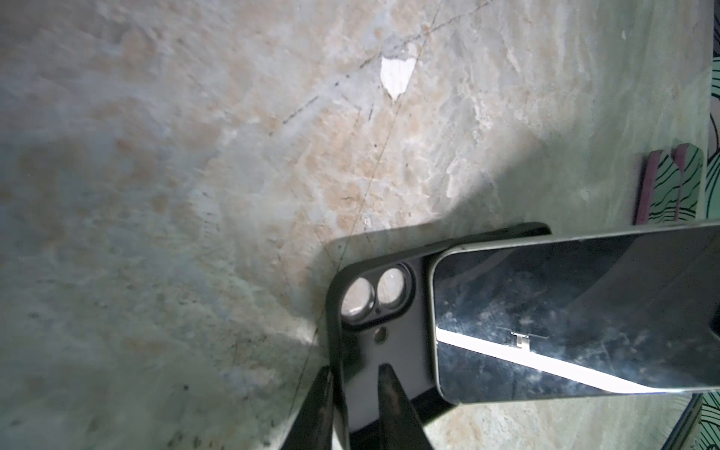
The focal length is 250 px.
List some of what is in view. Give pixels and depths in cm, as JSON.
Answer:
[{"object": "phone", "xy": [564, 312], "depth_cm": 10.9}]

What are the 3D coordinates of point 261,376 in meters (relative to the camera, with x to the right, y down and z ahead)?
(-0.032, 0.047, 0.087)

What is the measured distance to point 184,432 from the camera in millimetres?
77

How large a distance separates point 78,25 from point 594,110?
28.5cm

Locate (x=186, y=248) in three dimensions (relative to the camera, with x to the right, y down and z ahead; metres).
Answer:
(-0.050, 0.005, 0.075)

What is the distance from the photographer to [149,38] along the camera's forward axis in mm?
68

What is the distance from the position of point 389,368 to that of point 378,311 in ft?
0.072

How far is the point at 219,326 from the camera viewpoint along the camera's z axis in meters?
0.080

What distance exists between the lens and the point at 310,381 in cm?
9.5

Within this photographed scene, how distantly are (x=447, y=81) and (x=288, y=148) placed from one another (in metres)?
0.084

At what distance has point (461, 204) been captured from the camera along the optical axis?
12.9 centimetres

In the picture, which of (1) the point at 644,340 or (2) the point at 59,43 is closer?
(2) the point at 59,43

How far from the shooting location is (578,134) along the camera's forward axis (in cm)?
18.2

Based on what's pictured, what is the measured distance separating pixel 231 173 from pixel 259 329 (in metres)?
0.049

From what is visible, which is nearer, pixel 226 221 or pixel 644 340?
pixel 226 221

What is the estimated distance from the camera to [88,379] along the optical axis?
6.6 centimetres

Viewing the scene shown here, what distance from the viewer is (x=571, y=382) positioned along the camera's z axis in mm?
113

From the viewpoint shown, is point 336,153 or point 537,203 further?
point 537,203
